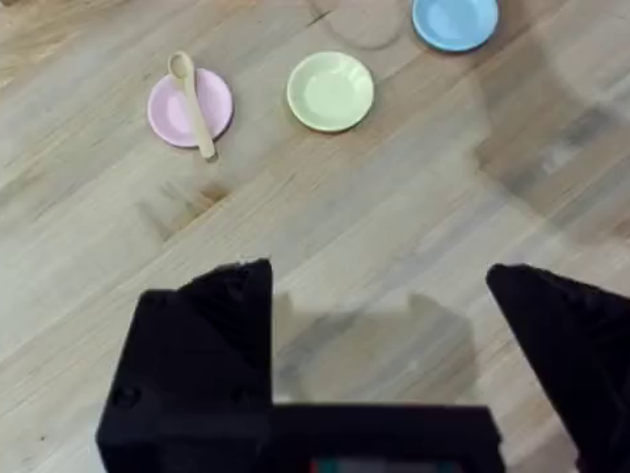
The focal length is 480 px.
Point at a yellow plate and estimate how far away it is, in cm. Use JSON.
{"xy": [331, 80], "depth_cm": 44.8}
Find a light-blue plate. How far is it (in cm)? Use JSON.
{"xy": [456, 24], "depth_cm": 45.3}
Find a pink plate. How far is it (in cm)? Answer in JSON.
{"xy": [167, 109], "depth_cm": 45.0}
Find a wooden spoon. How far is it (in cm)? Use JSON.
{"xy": [181, 67], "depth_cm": 46.2}
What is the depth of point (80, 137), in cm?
45.3
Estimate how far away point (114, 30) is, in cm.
47.5
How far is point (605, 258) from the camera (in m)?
0.41
